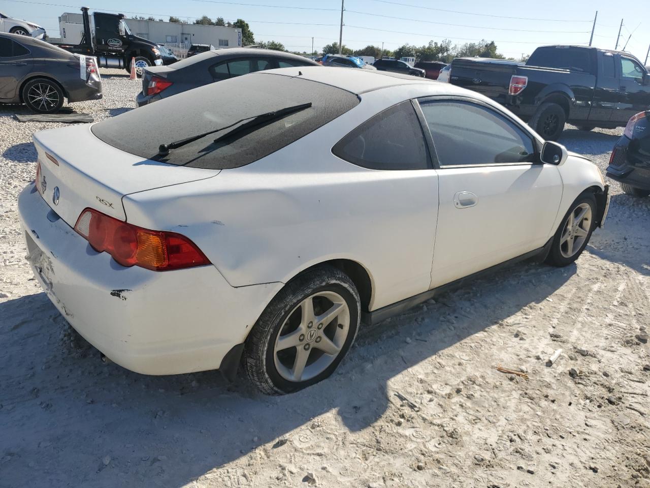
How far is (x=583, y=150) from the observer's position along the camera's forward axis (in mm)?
10250

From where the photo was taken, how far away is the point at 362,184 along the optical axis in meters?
2.56

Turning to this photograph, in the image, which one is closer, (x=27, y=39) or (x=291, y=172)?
(x=291, y=172)

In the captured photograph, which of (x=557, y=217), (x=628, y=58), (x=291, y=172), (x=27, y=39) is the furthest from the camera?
(x=628, y=58)

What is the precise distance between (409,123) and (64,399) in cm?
237

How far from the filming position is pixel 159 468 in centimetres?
215

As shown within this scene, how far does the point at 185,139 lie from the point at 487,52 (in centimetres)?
8029

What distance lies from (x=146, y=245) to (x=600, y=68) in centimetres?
1147

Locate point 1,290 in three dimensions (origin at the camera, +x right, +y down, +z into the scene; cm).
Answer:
(-220, 32, 338)

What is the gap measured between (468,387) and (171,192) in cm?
196

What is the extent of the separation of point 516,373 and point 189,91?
9.18 feet

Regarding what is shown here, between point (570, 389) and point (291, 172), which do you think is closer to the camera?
point (291, 172)

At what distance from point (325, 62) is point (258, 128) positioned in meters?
24.6

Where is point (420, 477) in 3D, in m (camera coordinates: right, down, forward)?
(0.43, 1.05, 2.22)

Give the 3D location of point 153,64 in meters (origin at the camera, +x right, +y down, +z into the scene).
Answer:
(-7.16, -7.48, 20.72)

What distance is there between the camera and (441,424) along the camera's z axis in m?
2.55

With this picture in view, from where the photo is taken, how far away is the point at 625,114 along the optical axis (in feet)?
36.3

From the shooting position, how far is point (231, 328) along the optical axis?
2211 millimetres

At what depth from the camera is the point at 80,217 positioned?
220 centimetres

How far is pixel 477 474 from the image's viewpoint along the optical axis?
2.26m

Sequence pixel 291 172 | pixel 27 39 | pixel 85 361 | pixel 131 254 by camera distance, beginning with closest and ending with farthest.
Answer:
pixel 131 254, pixel 291 172, pixel 85 361, pixel 27 39

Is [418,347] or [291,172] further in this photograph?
[418,347]

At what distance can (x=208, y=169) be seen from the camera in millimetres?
2252
